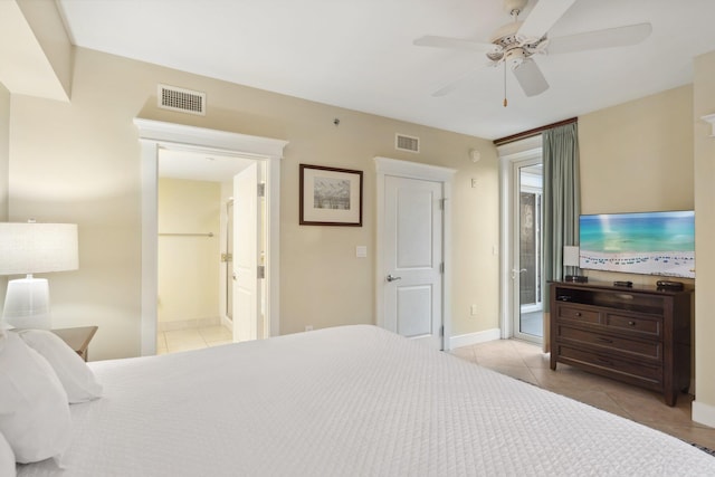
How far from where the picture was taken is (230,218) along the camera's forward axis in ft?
17.2

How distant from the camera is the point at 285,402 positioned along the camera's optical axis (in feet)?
4.10

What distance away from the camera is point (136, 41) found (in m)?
2.29

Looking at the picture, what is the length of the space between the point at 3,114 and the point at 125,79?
720mm

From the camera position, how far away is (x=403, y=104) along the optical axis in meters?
3.34

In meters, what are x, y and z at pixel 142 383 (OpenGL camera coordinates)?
(-0.87, -0.59, -1.42)

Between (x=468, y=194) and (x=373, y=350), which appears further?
(x=468, y=194)

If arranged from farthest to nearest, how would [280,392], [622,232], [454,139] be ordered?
[454,139] → [622,232] → [280,392]

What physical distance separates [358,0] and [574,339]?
3.37 metres

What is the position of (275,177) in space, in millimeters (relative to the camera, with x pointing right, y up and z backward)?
(-710, 532, -3020)

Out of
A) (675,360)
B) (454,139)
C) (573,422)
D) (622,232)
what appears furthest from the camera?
(454,139)

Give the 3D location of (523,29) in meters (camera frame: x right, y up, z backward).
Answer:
(0.81, 1.02, -1.71)

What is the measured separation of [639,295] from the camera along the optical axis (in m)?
2.88

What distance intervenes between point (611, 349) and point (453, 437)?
284 centimetres

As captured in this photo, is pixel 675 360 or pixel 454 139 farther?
pixel 454 139

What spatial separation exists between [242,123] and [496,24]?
1.99 meters

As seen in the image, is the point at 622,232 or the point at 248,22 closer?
the point at 248,22

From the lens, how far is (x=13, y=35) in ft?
5.25

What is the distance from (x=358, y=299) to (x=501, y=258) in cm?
222

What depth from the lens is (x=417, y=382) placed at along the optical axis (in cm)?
142

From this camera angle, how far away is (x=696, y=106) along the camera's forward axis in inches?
97.7

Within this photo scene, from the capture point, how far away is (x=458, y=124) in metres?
3.92

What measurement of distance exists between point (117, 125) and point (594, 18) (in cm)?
312
